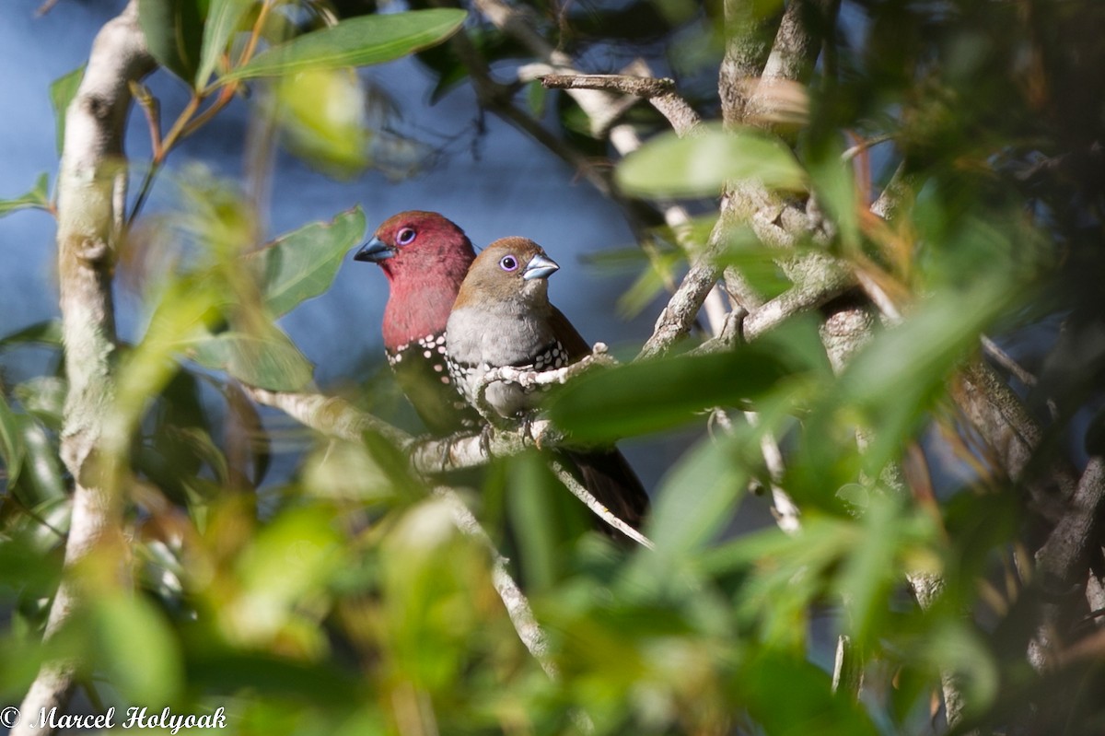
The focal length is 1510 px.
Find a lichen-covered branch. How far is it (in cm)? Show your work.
Position in the image: (502, 584)
Opposite edges: (447, 486), (557, 676)
Apparent span = √((557 − 447)² + (676 − 486)²) = 220 px
Real span ≈ 7.7 cm
Depth = focal length × real span / apparent span = 1510 × 7.7 / 220 = 52.9 cm
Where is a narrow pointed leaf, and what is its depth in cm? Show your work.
Position in the image: (662, 392)
Opposite edges: (552, 416), (784, 364)
Apparent span = √((784 − 552)² + (416 − 364)²) = 238 px
Real span ≈ 5.8 cm
Depth = focal length × real span / apparent span = 1510 × 5.8 / 238 = 36.8 cm
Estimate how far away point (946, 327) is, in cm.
35.1
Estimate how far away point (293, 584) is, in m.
0.449
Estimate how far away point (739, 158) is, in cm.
38.4
